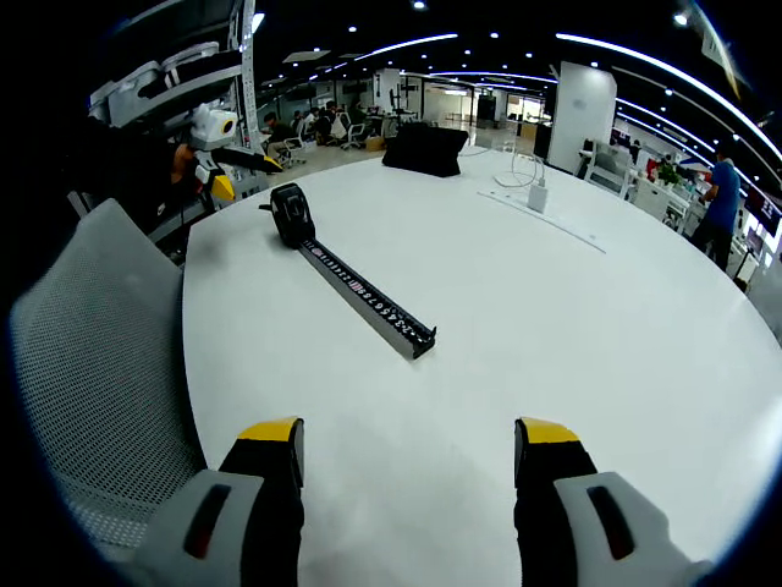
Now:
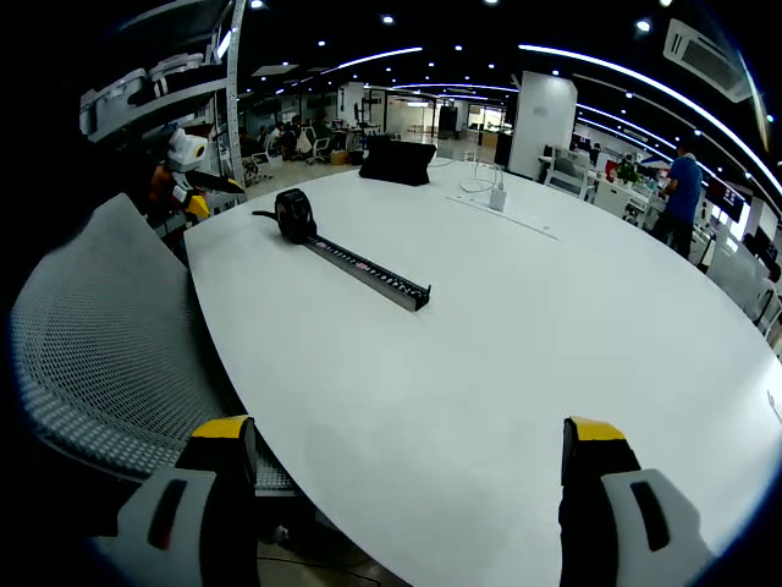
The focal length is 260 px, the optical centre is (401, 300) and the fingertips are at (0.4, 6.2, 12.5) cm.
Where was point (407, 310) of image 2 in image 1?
[404, 357]
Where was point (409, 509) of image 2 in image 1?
out of view
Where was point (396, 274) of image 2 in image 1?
[395, 303]
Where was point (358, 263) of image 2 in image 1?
[353, 282]
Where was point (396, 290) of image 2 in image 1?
[392, 327]
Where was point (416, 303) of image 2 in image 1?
[414, 349]
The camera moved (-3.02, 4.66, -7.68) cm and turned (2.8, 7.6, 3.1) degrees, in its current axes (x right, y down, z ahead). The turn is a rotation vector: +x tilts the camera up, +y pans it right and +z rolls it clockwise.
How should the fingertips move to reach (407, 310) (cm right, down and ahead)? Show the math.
Same point in image 1: (404, 357)
Lens distortion: small
With the camera's turn undone = (404, 357) rotated by (-2.8, -7.6, -3.1) degrees = (373, 372)
Disparity in y = 372 - 310 = 62 px
Pixels from centre = 372 - 300 = 72 px
Depth = (focal length * move down - pixels from centre * move ahead) / disparity = (260 * 4.66 - 72 * (-7.68)) / 62 = (1211.6 - (-552.96)) / 62 = 1764.56 / 62 = 28.5 cm
Right of the camera = (x - centre x) * depth / focal length = (407 - 401) * 28.5 / 260 = 0.7 cm
Down from the camera = (y - centre y) * depth / focal length = (310 - 300) * 28.5 / 260 = 1.1 cm
Offset = (right, down, depth) - fingertips = (0.7, 1.1, 28.5) - (0.4, 6.2, 12.5) = (0.3, -5.1, 16.0) cm
Between the fingers? no
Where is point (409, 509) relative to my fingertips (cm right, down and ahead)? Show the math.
Same point in image 1: out of view, so can't triangulate
Depth by eye ~ 13.6 cm
Right of the camera ~ 0.6 cm
Down from the camera ~ 14.3 cm
Offset = (right, down, depth) - fingertips = (0.6, 14.3, 13.6) - (0.4, 6.2, 12.5) = (0.2, 8.1, 1.1) cm
Between the fingers? no
